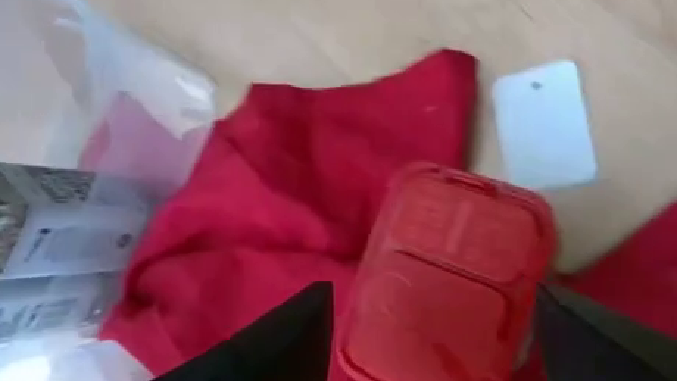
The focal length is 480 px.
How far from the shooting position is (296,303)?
0.296ft

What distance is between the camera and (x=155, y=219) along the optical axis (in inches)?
9.94

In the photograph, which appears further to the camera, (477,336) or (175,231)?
(175,231)

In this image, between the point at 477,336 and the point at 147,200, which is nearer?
the point at 477,336

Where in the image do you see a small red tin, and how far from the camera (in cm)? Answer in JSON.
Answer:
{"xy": [445, 290], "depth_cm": 11.8}

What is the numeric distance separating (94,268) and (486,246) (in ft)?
0.707

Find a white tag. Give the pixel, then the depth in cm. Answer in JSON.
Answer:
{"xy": [545, 125], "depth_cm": 19.3}

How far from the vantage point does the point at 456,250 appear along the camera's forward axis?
119mm

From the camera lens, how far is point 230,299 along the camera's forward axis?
0.229 meters

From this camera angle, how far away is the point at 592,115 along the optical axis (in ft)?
0.610

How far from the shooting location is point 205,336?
0.728ft

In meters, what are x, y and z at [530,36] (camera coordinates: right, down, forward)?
(0.082, -0.066, 0.201)

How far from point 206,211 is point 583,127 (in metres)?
0.177

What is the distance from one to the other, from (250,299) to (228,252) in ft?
0.092

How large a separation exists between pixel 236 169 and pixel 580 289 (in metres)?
0.159

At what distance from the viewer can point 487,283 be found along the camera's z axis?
11.5 cm

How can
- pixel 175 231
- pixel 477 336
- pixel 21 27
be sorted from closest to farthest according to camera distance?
pixel 477 336
pixel 175 231
pixel 21 27

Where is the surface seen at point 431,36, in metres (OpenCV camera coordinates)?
(0.044, -0.071, 0.222)

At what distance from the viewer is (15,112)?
370 mm
